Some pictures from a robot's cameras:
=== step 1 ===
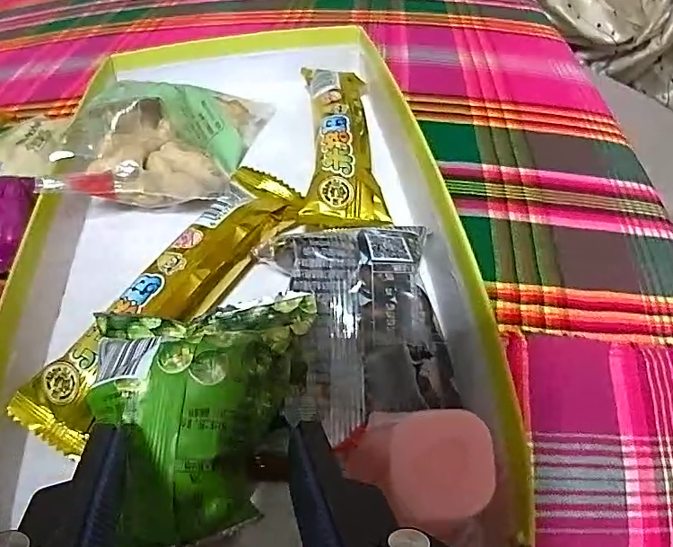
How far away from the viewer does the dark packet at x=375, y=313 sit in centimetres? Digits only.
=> 16.6
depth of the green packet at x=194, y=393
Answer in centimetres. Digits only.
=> 12.5
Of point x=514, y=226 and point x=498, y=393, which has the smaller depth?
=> point x=498, y=393
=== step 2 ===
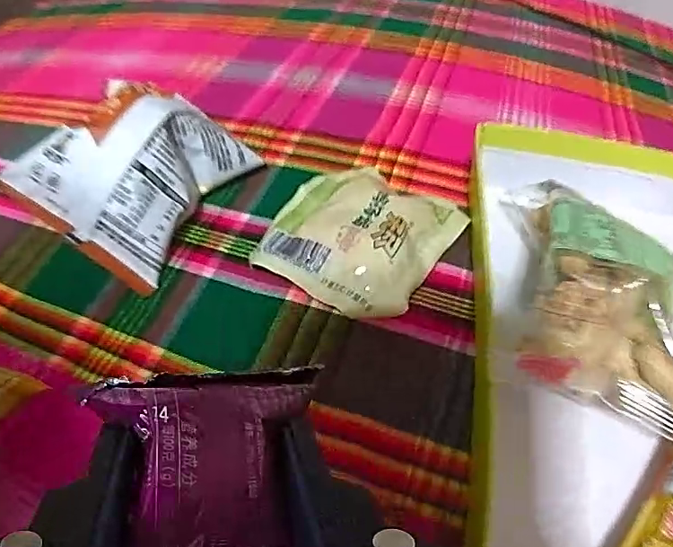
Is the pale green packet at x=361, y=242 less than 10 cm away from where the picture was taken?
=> No
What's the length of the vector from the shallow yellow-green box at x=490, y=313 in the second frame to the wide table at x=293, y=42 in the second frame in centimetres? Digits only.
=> 27.2
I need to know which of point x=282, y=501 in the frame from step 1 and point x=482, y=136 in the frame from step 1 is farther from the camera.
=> point x=482, y=136 in the frame from step 1
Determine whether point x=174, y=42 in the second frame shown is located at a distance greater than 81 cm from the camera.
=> No
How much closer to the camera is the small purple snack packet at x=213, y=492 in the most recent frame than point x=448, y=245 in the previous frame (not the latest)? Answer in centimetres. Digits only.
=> 8.8
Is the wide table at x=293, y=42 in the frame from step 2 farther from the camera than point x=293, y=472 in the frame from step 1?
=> Yes
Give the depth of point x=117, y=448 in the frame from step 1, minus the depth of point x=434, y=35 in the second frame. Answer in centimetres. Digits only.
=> -26.7
